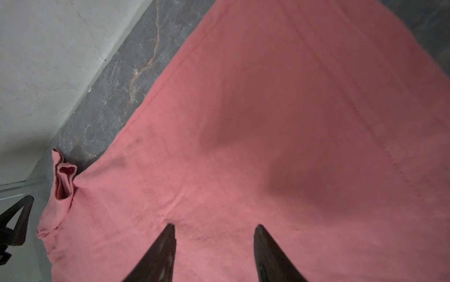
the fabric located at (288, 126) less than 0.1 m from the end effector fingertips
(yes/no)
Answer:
yes
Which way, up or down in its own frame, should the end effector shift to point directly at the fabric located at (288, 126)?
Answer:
up
